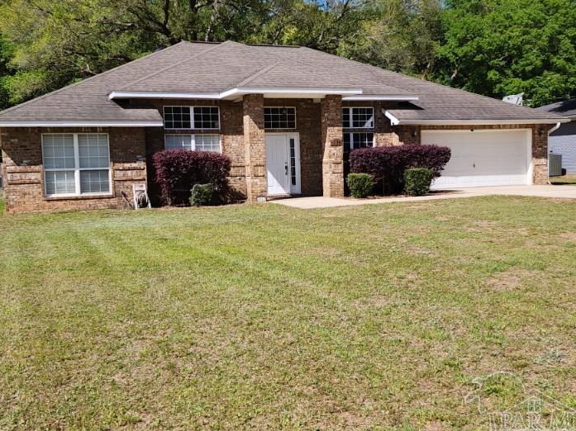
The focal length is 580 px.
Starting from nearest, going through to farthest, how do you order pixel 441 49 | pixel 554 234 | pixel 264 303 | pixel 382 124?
1. pixel 264 303
2. pixel 554 234
3. pixel 382 124
4. pixel 441 49

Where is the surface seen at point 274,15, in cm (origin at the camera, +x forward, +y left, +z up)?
(3203, 74, 1114)

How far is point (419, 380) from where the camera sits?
400cm

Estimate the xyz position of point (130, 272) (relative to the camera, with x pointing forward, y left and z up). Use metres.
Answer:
(7.46, 2.05, -0.73)

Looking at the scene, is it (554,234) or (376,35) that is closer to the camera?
(554,234)

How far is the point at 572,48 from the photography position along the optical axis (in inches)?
1535

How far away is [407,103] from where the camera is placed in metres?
20.0

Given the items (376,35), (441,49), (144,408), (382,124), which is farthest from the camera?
(441,49)

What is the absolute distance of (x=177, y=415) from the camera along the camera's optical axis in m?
3.58

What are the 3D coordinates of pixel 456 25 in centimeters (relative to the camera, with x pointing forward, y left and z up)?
(4383, -1279, 1445)

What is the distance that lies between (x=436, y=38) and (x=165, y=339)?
159 feet

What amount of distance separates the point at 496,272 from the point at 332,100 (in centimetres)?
1137

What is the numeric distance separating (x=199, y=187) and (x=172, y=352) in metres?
12.5

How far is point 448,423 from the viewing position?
342 cm

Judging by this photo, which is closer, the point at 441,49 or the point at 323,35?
the point at 323,35

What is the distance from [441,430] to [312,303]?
8.49 feet

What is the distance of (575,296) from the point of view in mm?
5702

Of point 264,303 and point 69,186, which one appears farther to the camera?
point 69,186

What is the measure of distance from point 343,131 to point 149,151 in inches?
247

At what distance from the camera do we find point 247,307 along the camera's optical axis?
5.75 meters

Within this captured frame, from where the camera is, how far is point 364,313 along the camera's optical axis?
5.45m

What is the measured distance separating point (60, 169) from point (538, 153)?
53.7 ft

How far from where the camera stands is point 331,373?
4134mm
